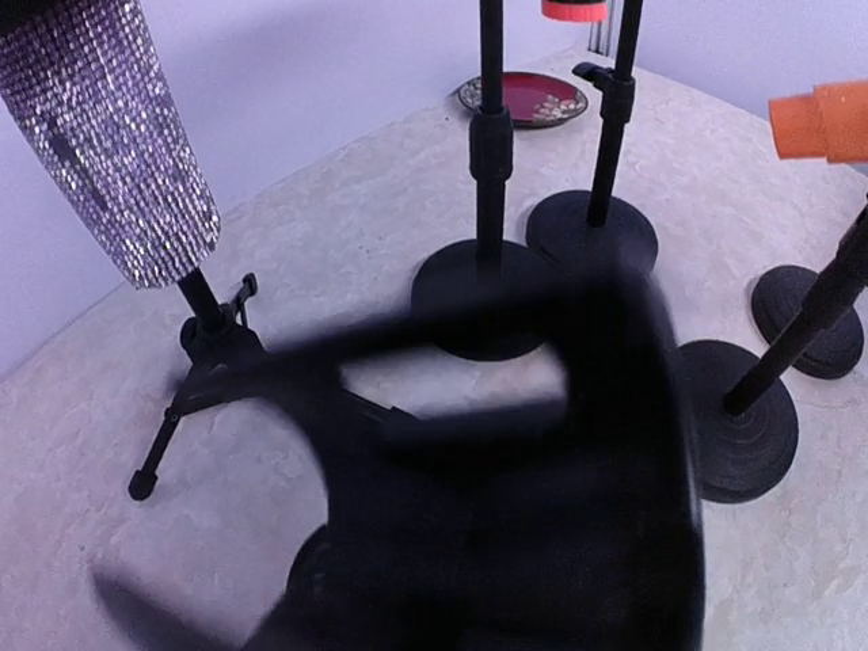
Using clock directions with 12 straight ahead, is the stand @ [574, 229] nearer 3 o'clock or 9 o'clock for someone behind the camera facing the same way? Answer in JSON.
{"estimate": "3 o'clock"}
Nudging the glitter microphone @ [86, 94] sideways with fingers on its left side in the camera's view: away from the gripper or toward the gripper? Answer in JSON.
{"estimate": "toward the gripper"}
